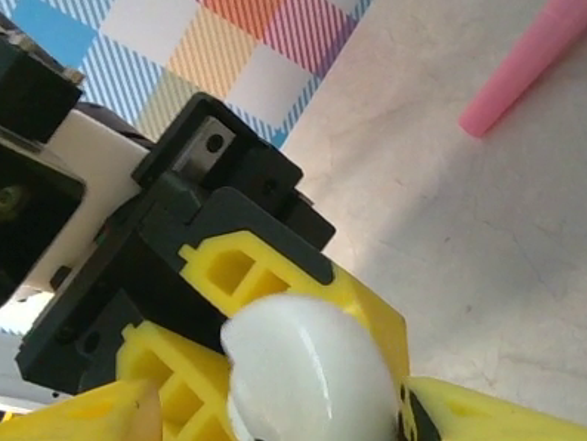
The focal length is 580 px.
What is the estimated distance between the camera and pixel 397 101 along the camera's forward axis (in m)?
0.57

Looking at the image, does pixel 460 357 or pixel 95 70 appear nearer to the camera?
pixel 460 357

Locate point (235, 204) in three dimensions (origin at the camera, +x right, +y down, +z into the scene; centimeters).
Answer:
(-1.4, -0.4, 14.5)

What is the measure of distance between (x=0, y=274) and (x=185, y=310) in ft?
0.19

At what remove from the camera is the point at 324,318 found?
102 mm

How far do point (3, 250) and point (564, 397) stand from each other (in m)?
0.31

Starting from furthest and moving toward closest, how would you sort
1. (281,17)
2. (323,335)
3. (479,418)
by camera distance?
(281,17), (323,335), (479,418)

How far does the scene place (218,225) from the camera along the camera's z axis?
14.5 centimetres

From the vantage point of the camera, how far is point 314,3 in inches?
28.26

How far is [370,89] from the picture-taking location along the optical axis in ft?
2.00

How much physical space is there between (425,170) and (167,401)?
0.40 meters

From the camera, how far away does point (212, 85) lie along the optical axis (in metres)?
0.72

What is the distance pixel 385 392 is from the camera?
0.305ft

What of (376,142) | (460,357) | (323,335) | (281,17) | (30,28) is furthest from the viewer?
(281,17)

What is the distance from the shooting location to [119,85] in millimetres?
682

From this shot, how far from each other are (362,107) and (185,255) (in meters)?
0.49

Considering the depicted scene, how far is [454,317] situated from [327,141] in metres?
0.28

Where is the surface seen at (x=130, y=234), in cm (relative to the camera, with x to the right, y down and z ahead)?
(-4.4, 0.4, 15.6)

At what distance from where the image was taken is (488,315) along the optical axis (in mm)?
394

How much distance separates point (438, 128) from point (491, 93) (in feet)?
0.24

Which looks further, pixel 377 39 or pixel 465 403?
pixel 377 39

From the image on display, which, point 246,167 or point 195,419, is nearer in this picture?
point 195,419

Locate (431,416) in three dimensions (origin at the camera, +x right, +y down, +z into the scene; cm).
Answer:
(1.8, 2.5, 7.7)
